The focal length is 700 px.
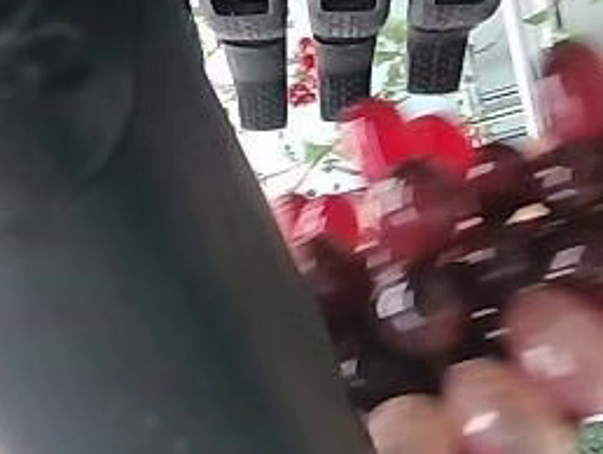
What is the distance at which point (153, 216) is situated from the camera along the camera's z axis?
2.56 inches

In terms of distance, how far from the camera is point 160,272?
66mm

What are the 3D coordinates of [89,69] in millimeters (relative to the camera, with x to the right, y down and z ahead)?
(-18, -14, 59)

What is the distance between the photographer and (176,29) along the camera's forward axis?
6.7 centimetres

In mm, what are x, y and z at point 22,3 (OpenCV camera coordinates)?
(-23, -18, 56)

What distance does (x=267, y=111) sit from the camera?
145mm

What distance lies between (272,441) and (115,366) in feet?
0.070

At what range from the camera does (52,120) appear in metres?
0.058

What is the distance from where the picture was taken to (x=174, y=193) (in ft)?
0.217

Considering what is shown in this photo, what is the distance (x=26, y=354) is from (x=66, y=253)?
0.45 inches

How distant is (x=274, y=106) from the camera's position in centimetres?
14.5

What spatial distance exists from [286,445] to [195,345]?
19mm

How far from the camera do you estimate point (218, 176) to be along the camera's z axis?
7.1 cm

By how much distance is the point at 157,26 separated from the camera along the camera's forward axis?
6.4cm

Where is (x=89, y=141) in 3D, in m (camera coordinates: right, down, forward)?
(-0.019, -0.008, 0.060)
